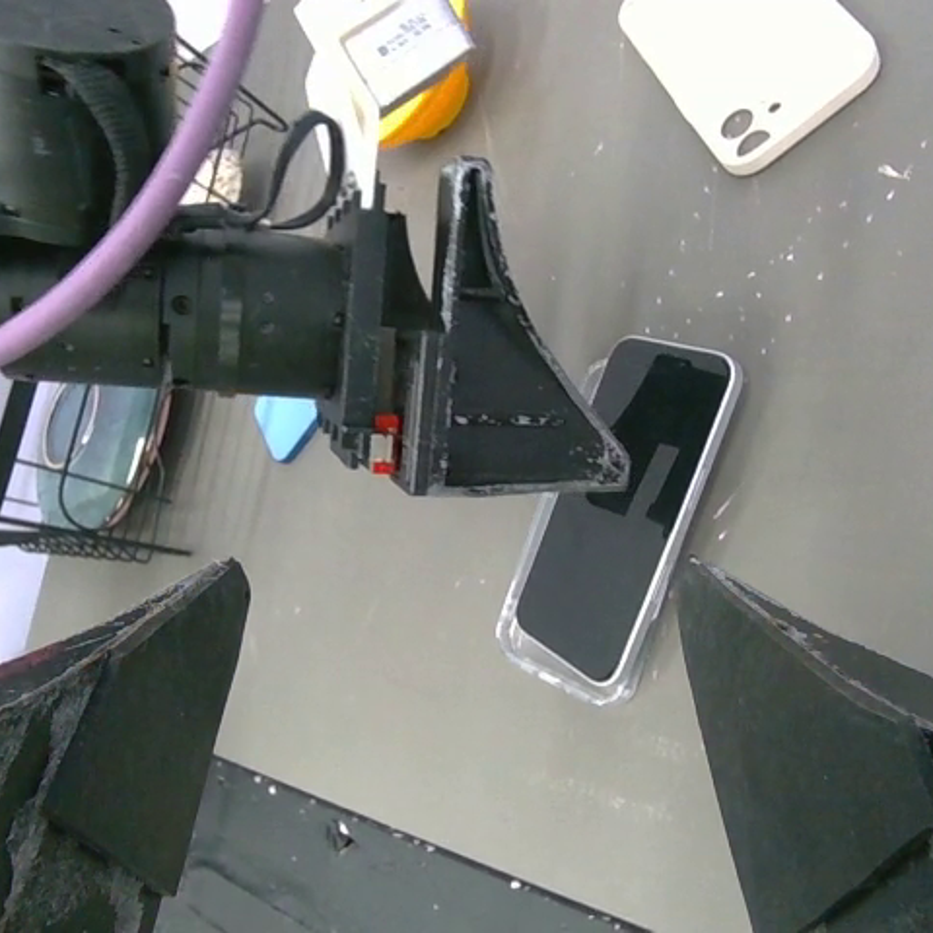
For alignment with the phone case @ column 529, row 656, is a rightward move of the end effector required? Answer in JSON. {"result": true}
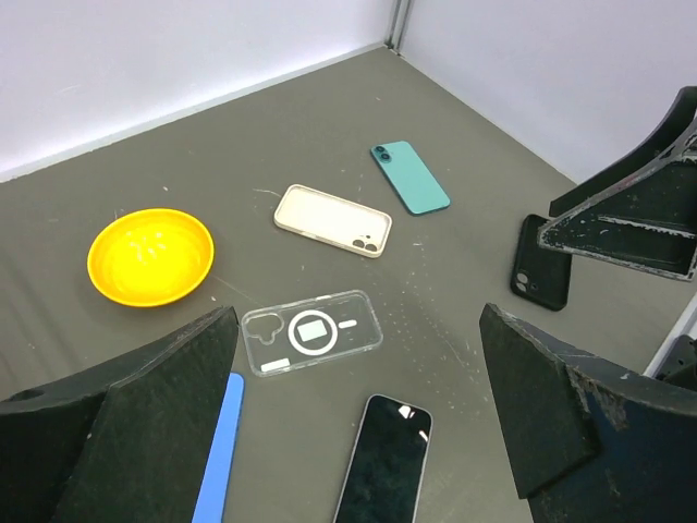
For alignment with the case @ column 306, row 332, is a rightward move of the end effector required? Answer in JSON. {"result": false}
